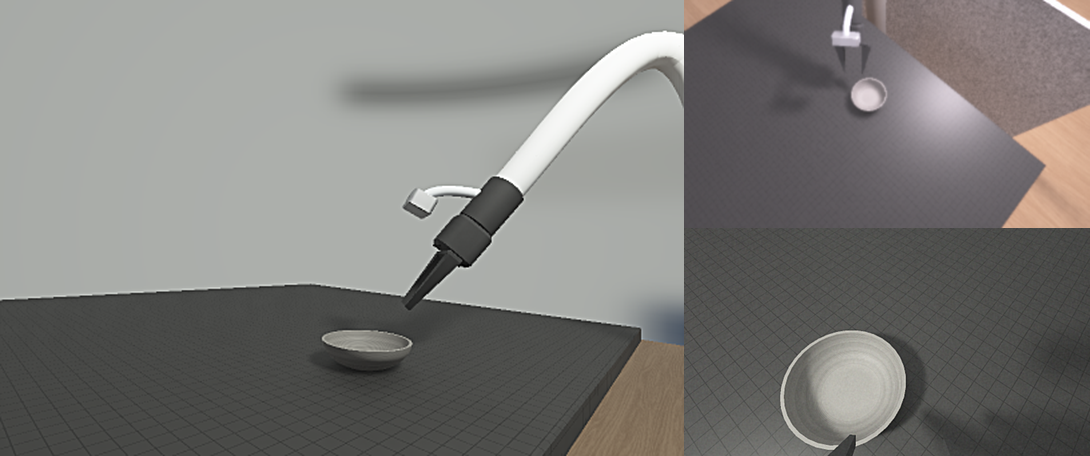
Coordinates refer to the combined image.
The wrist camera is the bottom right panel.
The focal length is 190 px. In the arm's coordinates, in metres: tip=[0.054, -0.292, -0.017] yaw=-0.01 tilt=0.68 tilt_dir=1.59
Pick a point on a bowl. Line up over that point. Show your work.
Bowl: at (843, 389)
Where the gripper would land if lowered straight down: (900, 447)
Error right in the picture ≈ -0.061 m
Error up in the picture ≈ 0.050 m
Picture right, in the arm's axes = (cos(yaw), sin(yaw)) = (cos(-0.01), sin(-0.01)) = (1.000, -0.010)
Picture up, in the arm's axes = (-sin(yaw), cos(yaw)) = (0.010, 1.000)
Move = error right × picture right + error up × picture up = -0.061 × (1.000, -0.010) + 0.050 × (0.010, 1.000) = (-0.060, 0.051) m
New position = tip + move = (0.054, -0.292) + (-0.060, 0.051) = (-0.006, -0.241) m
Length of the move = √((-0.060)² + 0.051²) = 0.079 m
Lined up to begin with (within 0.02 m)? 0.079 ≥ 0.02, so no
